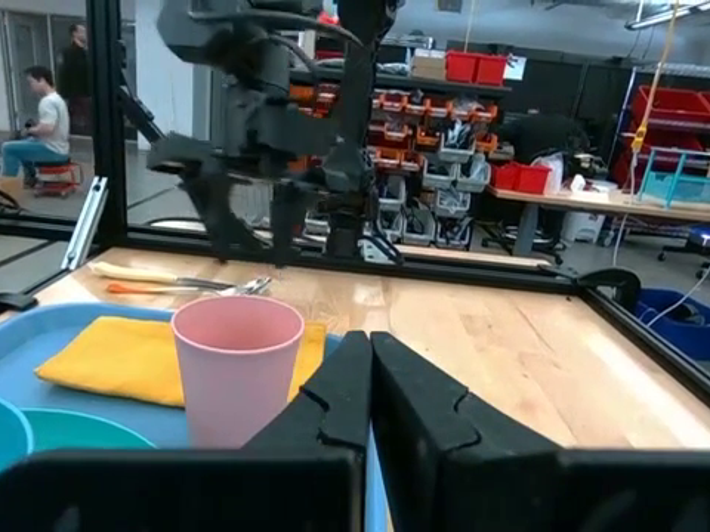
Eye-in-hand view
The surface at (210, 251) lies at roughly 681 mm from the camera.
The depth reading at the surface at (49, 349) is 401 mm.
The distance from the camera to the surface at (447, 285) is 684 mm.
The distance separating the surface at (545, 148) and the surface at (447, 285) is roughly 1871 mm.
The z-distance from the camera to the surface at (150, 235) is 693 mm.
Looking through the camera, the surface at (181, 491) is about 33 mm away.
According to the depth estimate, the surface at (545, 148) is 2296 mm from the camera.
